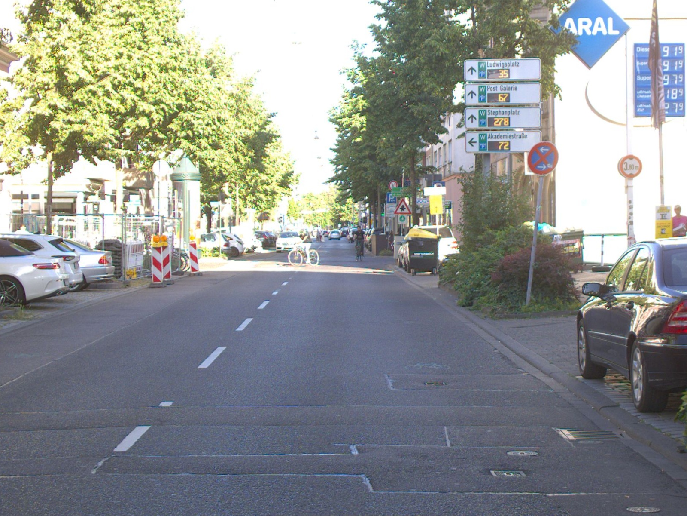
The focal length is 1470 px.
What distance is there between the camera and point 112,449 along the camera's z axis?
34.2ft

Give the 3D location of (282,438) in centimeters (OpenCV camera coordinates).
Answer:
(-45, 132, 1083)

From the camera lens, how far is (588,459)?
9867mm

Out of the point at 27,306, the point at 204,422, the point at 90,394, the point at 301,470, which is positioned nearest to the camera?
the point at 301,470

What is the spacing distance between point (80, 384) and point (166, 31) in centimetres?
3802

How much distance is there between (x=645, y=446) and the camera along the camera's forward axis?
10.7 metres

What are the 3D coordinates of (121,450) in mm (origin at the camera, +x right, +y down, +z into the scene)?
(-1534, 1323, 10210)

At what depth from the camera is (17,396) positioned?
1393 centimetres

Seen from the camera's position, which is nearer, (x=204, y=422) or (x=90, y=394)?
(x=204, y=422)

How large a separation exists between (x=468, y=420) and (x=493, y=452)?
1.66 m

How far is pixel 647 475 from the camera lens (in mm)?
9275

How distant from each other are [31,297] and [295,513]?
21.9 meters

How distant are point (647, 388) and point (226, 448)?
3.89m

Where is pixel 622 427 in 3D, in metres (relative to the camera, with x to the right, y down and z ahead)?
(2.22, 1.34, 11.69)

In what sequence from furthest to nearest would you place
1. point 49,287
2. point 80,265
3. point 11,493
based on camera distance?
point 80,265 → point 49,287 → point 11,493

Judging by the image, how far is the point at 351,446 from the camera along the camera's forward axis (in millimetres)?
10391

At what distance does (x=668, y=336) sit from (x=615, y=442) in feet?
3.77

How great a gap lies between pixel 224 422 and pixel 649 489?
4.02 m

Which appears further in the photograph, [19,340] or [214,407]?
[19,340]

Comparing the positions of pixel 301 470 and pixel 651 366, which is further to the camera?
pixel 651 366

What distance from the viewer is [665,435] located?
10817 millimetres

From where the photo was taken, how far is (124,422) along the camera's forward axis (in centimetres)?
1190

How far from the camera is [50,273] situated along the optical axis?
29065 millimetres
